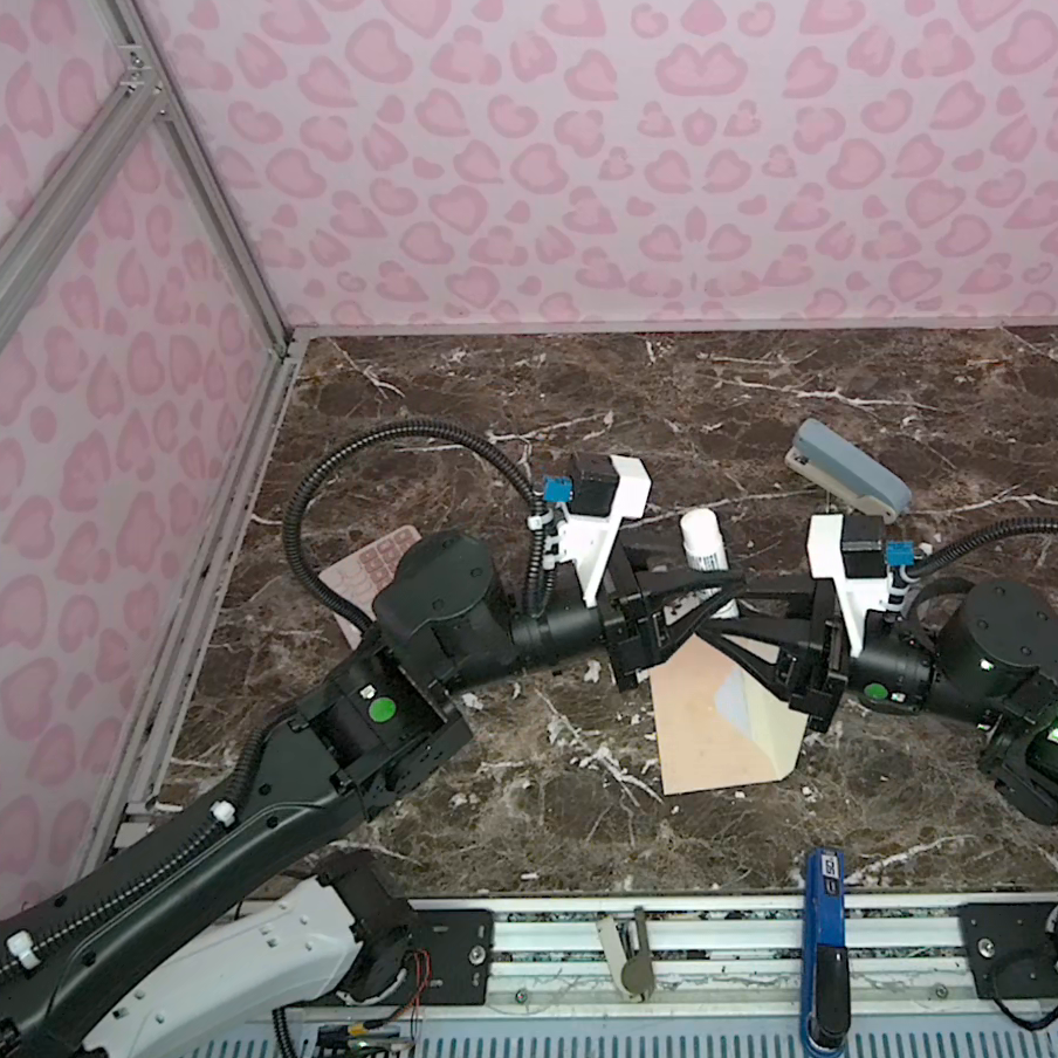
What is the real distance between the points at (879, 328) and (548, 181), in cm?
50.3
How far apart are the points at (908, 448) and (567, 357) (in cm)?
46.7
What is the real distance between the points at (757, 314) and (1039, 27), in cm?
49.8
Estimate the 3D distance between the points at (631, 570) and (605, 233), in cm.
67.1
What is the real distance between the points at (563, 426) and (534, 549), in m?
0.607
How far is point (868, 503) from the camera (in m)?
1.017
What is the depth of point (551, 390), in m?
1.169
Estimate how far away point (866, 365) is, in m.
1.190
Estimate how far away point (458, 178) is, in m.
1.085
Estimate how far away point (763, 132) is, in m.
1.044
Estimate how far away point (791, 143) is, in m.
1.060
